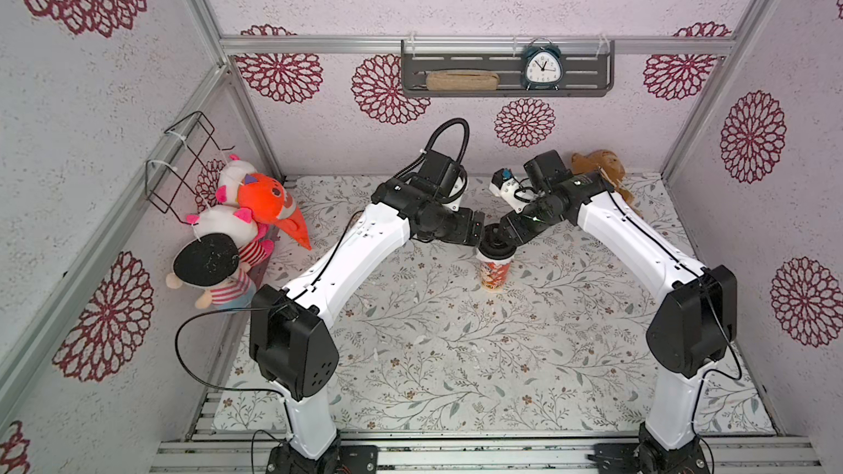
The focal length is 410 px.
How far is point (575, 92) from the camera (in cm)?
95.5
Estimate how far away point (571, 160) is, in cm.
115.0
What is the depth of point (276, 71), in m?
1.01
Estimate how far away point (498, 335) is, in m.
0.93
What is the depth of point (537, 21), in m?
0.93
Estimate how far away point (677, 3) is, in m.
0.90
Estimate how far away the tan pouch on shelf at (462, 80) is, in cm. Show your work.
Edges: (424, 80), (500, 80)
True size ≈ 16.7 cm
Apparent size = 500 − 424 = 76 px
Distance = focal length × true size ÷ apparent size = 410 × 16.7 ÷ 76 = 90.1 cm
